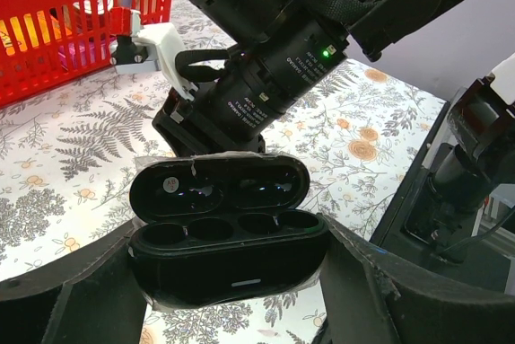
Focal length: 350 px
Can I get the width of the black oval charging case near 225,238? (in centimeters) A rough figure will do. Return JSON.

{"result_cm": 6}

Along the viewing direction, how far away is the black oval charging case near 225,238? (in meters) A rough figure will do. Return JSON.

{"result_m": 0.11}

